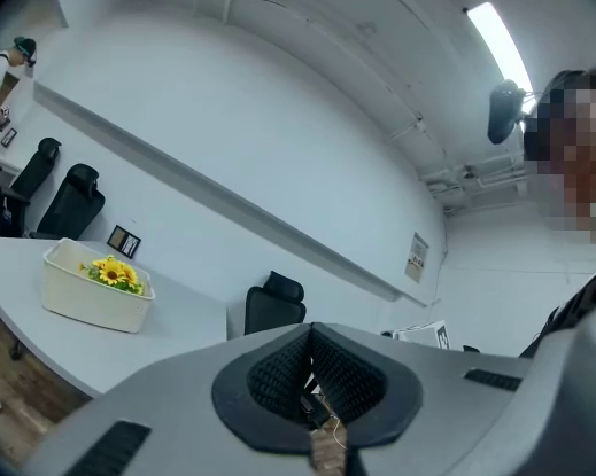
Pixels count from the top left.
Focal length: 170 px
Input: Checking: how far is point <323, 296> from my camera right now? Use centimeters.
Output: About 141.7 cm.
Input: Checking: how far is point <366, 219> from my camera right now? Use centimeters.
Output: About 146.1 cm.
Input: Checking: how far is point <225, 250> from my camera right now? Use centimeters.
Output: About 115.7 cm.
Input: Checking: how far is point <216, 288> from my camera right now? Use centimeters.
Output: About 111.7 cm.
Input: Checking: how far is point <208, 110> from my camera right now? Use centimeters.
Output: About 100.0 cm.
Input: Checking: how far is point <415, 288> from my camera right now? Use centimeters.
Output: About 171.9 cm.
